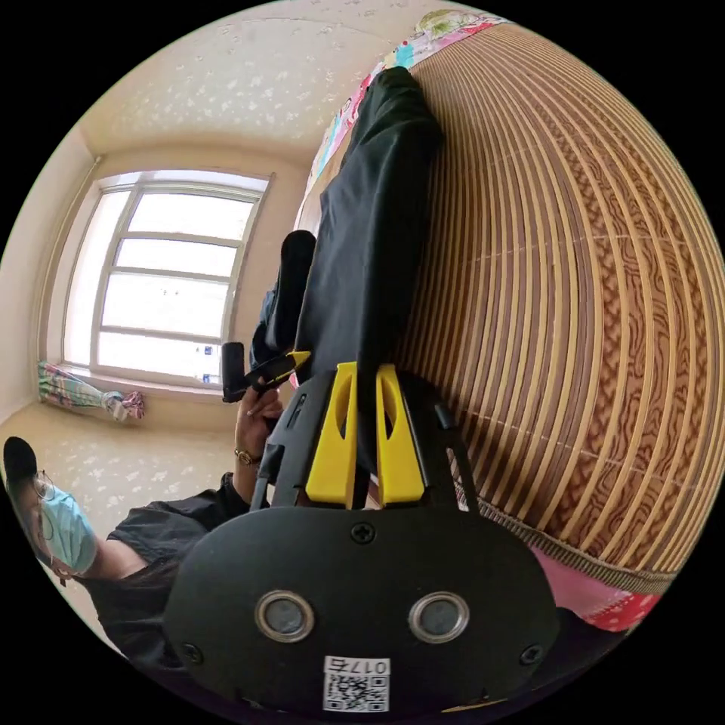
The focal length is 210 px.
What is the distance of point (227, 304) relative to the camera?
4.412 ft

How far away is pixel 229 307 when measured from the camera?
1.350 meters
